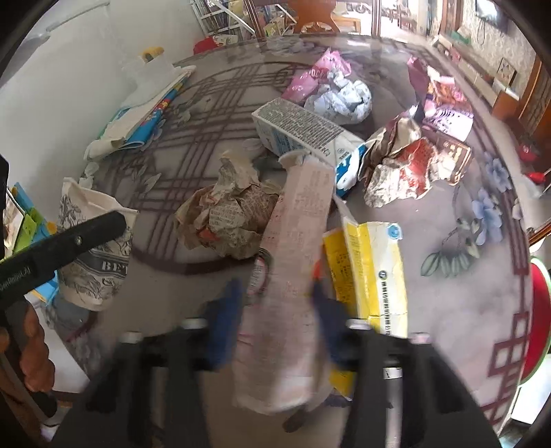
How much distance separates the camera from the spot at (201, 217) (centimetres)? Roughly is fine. The spot at (201, 217) has a depth from the camera of 15 centimetres.
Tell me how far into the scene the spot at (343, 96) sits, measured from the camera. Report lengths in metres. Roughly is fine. Relative to the camera, the spot at (343, 96) sits at a depth of 0.18 metres.
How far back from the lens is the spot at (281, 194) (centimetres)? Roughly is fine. In camera coordinates, the spot at (281, 194) has a depth of 13 centimetres.
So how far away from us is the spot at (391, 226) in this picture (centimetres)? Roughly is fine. Seen from the camera, the spot at (391, 226) lies at a depth of 13 centimetres.
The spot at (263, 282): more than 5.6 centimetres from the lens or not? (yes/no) yes
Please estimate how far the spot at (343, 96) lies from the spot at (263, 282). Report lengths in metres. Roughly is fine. The straight-line distance between the spot at (343, 96) and the spot at (263, 282) is 0.20 metres.
